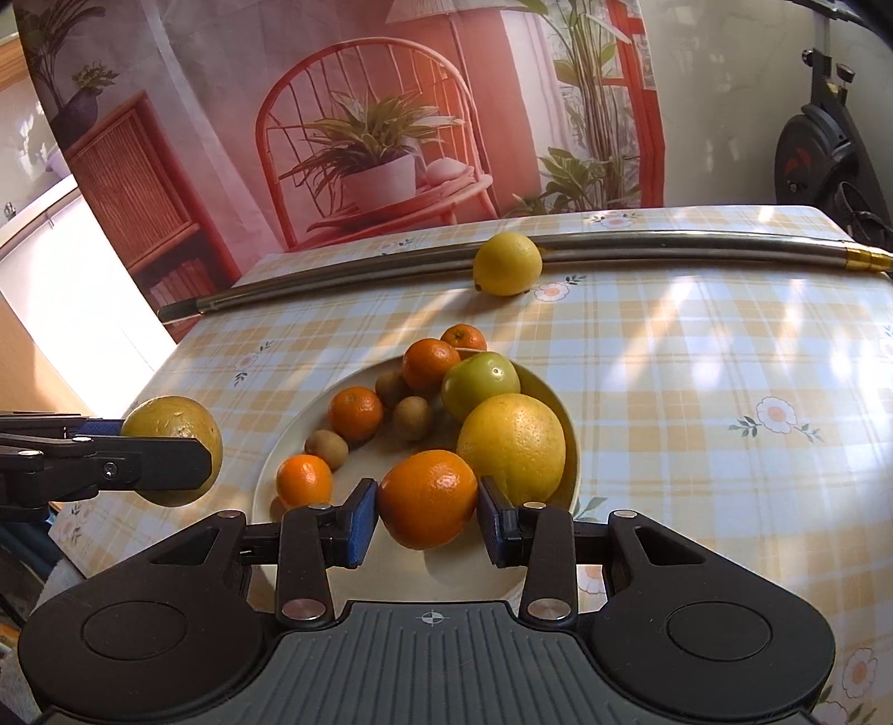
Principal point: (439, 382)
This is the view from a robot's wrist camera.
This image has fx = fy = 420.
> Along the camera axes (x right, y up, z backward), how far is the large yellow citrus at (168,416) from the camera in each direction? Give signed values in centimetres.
-10.3, -1.1, -14.3
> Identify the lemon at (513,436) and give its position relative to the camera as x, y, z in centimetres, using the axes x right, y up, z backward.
3.9, -2.1, -18.6
